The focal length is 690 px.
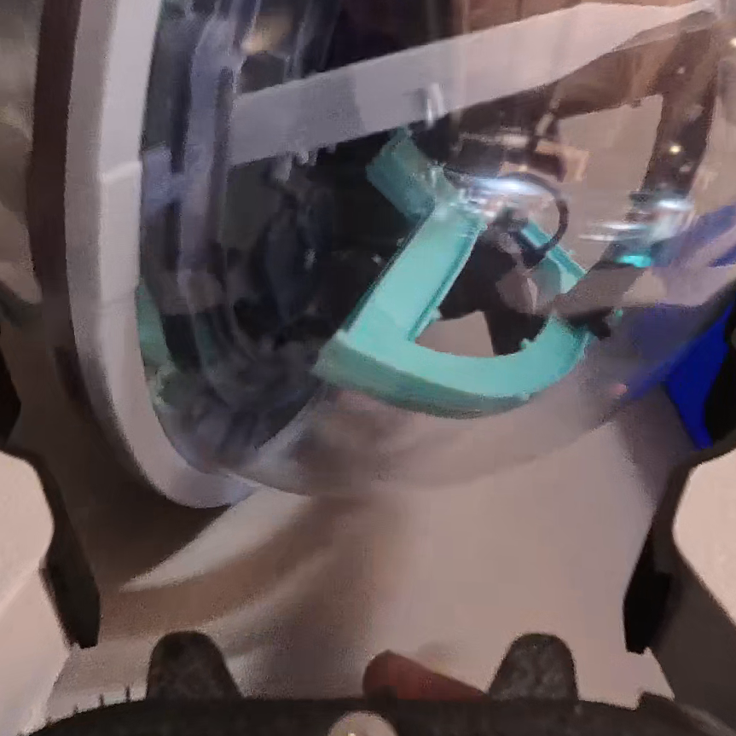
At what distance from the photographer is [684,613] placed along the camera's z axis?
71mm

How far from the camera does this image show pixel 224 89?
6.8 cm

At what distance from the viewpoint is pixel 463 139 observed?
2.98 inches

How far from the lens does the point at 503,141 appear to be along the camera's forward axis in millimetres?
77

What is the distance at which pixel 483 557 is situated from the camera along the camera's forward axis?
19.8 centimetres

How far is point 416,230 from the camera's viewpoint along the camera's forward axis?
7.9cm

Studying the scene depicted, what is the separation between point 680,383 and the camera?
269mm

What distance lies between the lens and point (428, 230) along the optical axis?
0.260 ft
